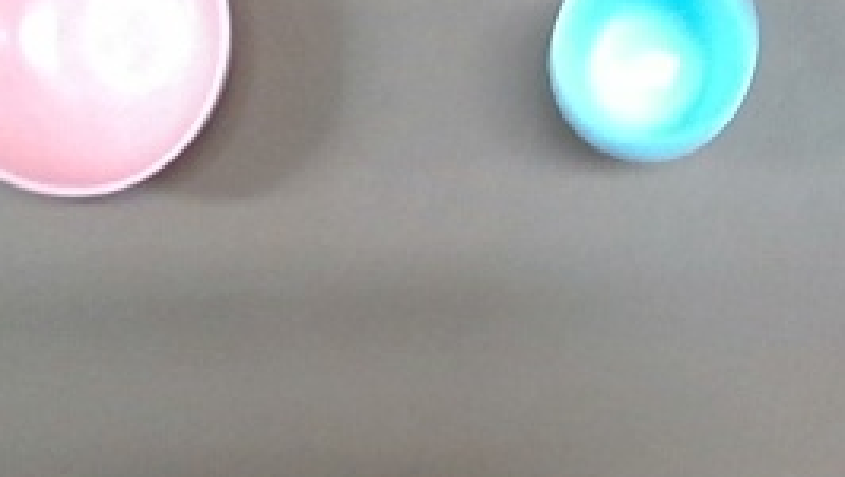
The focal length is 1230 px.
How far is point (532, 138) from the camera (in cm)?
55.0
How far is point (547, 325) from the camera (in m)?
0.56
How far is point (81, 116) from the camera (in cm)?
54.1
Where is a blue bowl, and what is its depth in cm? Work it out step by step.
Position in the image: (655, 36)
Edges: (551, 50), (757, 50)
Size in the image = 757 - 551 = 206 px
Real size ≈ 8.4 cm
Distance = focal length × real size / size in the image = 1230 × 8.4 / 206 = 50.2 cm
